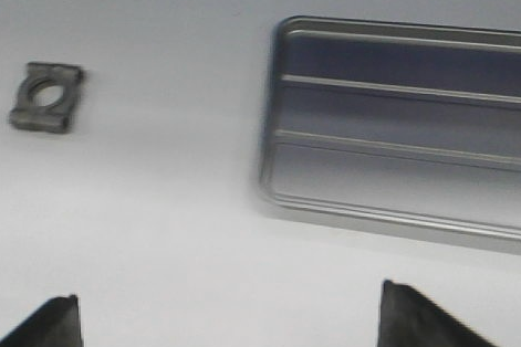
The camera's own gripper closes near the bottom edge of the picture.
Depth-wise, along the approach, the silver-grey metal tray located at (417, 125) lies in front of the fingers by 9.4 inches.
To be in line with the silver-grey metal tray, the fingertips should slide 4.7 inches to the right.
